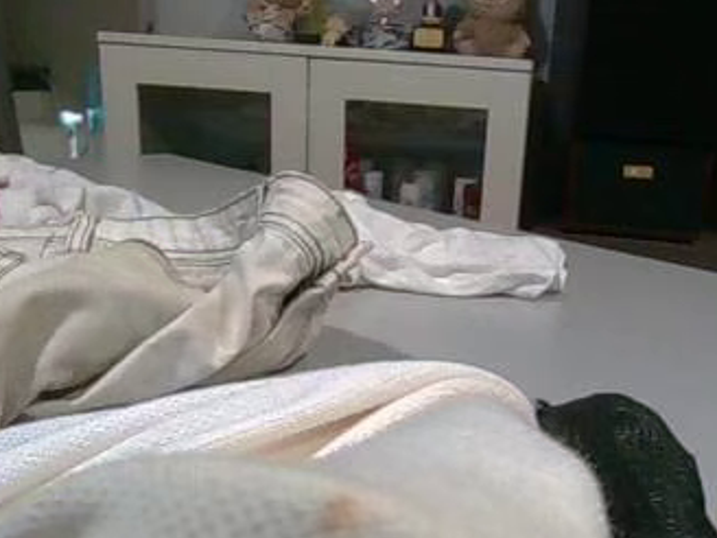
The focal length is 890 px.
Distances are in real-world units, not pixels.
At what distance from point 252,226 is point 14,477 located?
40.1cm

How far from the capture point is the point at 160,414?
0.100m

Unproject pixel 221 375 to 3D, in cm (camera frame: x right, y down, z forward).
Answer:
(-6.8, 5.4, 45.4)

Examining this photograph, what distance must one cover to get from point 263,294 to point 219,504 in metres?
0.402

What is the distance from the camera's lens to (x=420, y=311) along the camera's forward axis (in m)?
0.669

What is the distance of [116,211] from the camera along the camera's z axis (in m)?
0.649

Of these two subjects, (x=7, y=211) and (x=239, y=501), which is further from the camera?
(x=7, y=211)

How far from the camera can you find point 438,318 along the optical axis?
65.7 cm

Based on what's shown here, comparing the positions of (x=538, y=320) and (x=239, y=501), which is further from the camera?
(x=538, y=320)

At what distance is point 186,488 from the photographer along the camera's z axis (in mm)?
64

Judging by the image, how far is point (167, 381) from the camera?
43.9 cm

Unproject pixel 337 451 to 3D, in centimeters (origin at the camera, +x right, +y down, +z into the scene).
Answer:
(-0.2, 1.8, 8.7)

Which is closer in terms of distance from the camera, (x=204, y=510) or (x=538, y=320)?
(x=204, y=510)

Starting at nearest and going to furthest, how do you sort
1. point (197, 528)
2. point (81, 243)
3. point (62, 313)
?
1. point (197, 528)
2. point (62, 313)
3. point (81, 243)

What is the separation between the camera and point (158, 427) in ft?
0.318

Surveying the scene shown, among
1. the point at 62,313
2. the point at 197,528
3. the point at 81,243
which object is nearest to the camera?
the point at 197,528

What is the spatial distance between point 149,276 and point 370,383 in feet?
1.245

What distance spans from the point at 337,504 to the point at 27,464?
4.5 centimetres

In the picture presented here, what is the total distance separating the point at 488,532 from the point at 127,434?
50mm

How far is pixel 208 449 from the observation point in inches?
3.66

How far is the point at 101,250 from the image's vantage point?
0.473 metres

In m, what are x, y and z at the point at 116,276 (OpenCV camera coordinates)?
(-0.115, 0.005, 0.445)

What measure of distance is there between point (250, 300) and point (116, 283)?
63 mm
